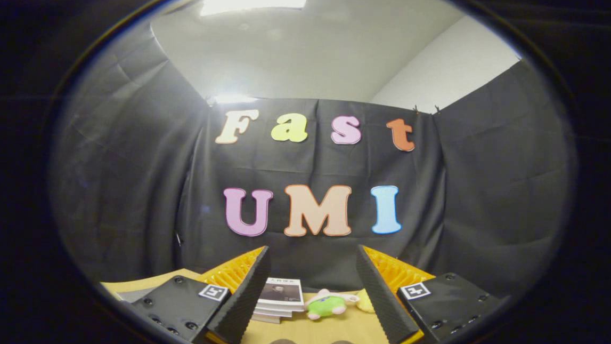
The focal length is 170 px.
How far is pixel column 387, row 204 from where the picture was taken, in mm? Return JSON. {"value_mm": 886}
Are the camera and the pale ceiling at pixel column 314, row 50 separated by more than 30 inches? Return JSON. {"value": true}
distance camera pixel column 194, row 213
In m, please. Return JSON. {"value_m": 0.904}
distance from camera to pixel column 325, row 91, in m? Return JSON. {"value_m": 2.225}
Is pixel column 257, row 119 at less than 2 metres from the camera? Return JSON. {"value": true}
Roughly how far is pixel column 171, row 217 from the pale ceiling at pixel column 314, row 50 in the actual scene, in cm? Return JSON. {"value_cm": 221.9}
